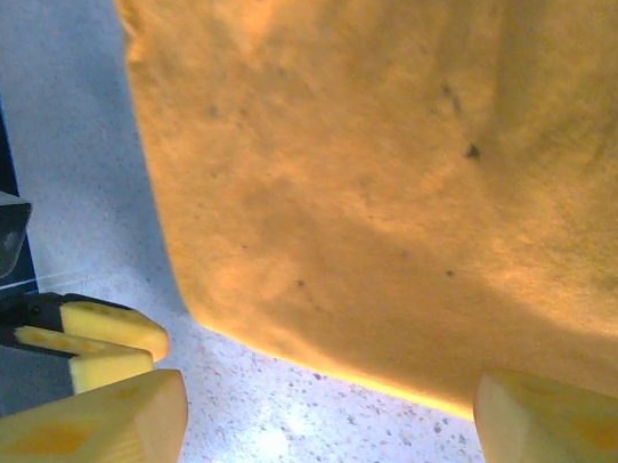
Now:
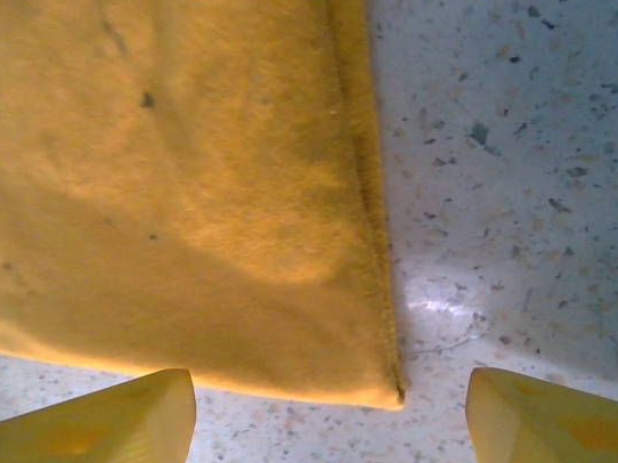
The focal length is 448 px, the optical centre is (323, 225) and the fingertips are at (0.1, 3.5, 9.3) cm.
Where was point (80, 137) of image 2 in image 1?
[396, 180]
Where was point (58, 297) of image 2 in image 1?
[342, 315]
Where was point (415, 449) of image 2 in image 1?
out of view
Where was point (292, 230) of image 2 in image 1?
out of view
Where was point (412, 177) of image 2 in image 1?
out of view
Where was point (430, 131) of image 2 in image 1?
out of view
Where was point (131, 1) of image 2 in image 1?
[477, 70]
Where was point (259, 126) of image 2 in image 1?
[607, 179]
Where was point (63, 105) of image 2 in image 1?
[386, 153]
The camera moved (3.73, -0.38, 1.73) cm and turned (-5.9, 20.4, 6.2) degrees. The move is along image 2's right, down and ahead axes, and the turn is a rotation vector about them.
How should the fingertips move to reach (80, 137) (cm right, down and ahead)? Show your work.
Same point in image 1: (396, 180)
Lens distortion: small
Corrected for the turn = (396, 180) rotated by (5.9, -20.4, -6.2) degrees = (227, 133)
Parallax in x = 227 − 80 = 147 px
Pixels from centre = 227 − 323 = -96 px
Depth = (focal length × move right − pixels from centre × move ahead) ÷ parallax = (448 × 3.73 − (-96) × 1.73) ÷ 147 = (1671.04 − (-166.08)) ÷ 147 = 1837.12 ÷ 147 = 12.5 cm
Right of the camera = (x − centre x) × depth ÷ focal length = (80 − 323) × 12.5 ÷ 448 = -6.8 cm
Down from the camera = (y − centre y) × depth ÷ focal length = (137 − 225) × 12.5 ÷ 448 = -2.5 cm
Offset = (right, down, depth) − fingertips = (-6.8, -2.5, 12.5) − (0.1, 3.5, 9.3) = (-6.9, -6.0, 3.2) cm
Between the fingers? no
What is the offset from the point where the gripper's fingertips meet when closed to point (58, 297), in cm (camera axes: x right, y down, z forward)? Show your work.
Same point in image 1: (342, 315)
Lens distortion: small
Corrected for the turn = (342, 315) rotated by (5.9, -20.4, -6.2) degrees = (187, 277)
Parallax in x = 187 − 58 = 129 px
Pixels from centre = 187 − 323 = -136 px
Depth = (focal length × move right − pixels from centre × move ahead) ÷ parallax = (448 × 3.73 − (-136) × 1.73) ÷ 129 = (1671.04 − (-235.28)) ÷ 129 = 1906.32 ÷ 129 = 14.8 cm
Right of the camera = (x − centre x) × depth ÷ focal length = (58 − 323) × 14.8 ÷ 448 = -8.8 cm
Down from the camera = (y − centre y) × depth ÷ focal length = (297 − 225) × 14.8 ÷ 448 = 2.4 cm
Offset = (right, down, depth) − fingertips = (-8.8, 2.4, 14.8) − (0.1, 3.5, 9.3) = (-8.9, -1.1, 5.5) cm
Between the fingers? no
